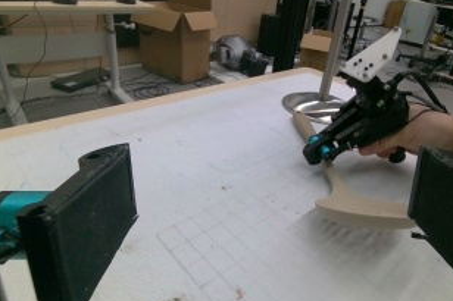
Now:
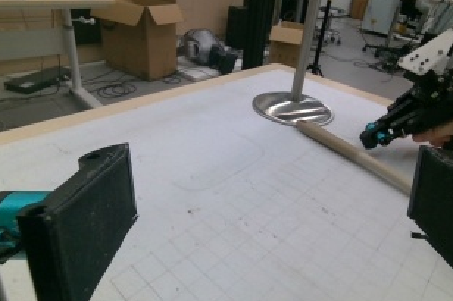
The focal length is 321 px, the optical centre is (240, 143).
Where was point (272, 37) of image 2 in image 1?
[303, 44]
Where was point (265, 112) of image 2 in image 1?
[294, 109]
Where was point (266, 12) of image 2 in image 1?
[298, 20]
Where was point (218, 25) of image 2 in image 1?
[250, 32]
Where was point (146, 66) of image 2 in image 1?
[179, 70]
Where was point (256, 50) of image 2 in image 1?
[287, 57]
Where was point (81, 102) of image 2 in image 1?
[118, 100]
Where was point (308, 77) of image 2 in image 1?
[336, 80]
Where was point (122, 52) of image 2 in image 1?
[158, 55]
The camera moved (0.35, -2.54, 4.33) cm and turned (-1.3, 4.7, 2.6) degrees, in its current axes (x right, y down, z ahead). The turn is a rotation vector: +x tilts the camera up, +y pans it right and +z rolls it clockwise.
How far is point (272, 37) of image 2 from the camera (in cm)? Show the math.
Match in image 1: (303, 44)
Lens distortion: small
With the camera's turn undone = (303, 44) rotated by (1.3, -4.7, -2.6) degrees = (272, 35)
Shift in y = 35 - 37 = -2 px, too small to triangulate
Depth ≈ 280.3 cm
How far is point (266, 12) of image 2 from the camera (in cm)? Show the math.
Match in image 1: (298, 20)
Lens distortion: small
With the camera's turn undone = (298, 20) rotated by (1.3, -4.7, -2.6) degrees = (266, 11)
Shift in y = 11 - 12 = -1 px, too small to triangulate
Depth ≈ 178.1 cm
